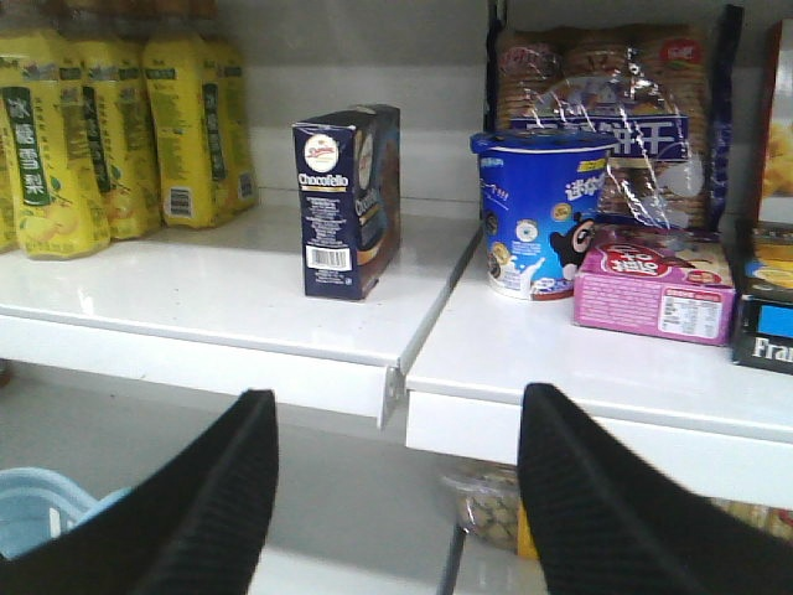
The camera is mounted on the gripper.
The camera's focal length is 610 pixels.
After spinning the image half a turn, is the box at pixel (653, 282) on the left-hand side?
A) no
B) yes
B) yes
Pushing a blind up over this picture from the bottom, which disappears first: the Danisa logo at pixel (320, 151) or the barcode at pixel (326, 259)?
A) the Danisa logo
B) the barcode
B) the barcode
